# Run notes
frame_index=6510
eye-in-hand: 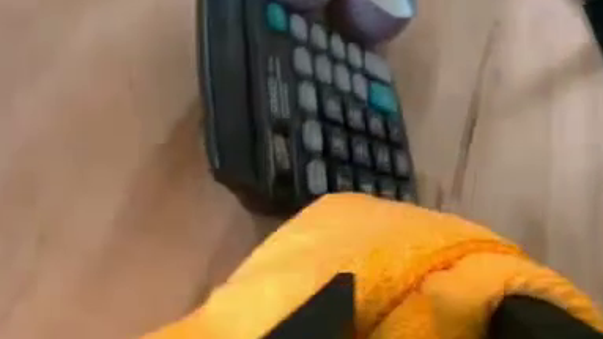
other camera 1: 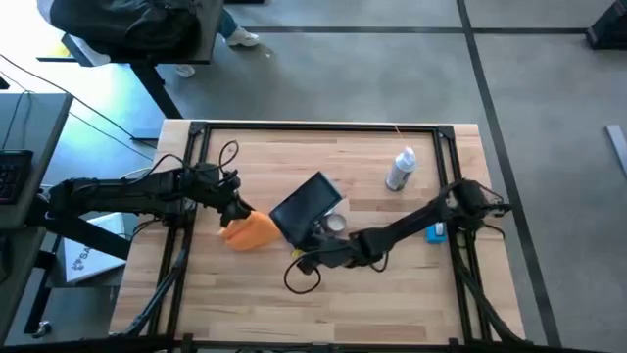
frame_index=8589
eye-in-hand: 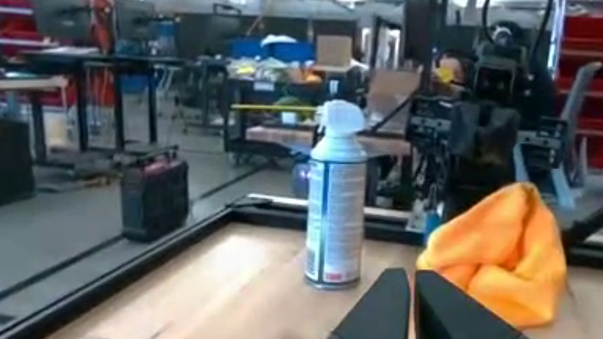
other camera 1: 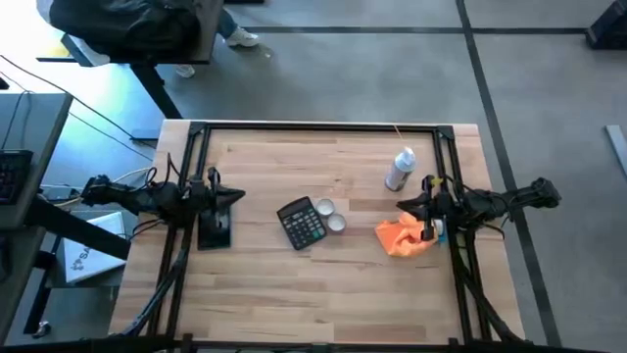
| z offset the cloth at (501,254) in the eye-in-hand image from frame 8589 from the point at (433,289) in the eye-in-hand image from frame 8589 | 474 mm |
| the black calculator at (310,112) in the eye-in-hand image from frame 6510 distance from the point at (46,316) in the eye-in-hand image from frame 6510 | 148 mm |
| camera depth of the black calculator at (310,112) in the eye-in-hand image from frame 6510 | 269 mm |
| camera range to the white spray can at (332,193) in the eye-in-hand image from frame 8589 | 593 mm |
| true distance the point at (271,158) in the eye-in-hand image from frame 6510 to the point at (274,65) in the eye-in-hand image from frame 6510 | 53 mm |
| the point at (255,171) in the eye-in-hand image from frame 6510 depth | 232 mm |
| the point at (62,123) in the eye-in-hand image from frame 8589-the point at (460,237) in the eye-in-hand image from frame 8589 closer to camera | the point at (460,237) in the eye-in-hand image from frame 8589 |
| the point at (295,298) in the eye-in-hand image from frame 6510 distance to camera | 111 mm |
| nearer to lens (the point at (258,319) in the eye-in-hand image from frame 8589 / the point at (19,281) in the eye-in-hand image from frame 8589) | the point at (258,319) in the eye-in-hand image from frame 8589 |
